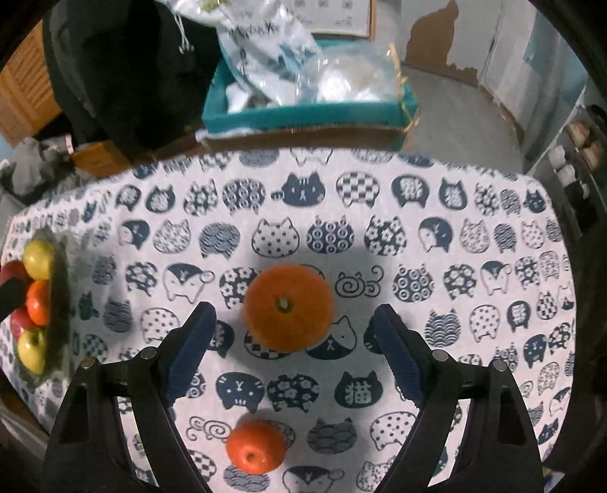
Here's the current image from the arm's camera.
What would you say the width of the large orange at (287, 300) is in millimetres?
57mm or so.

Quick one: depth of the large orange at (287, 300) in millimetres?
About 138mm from the camera.

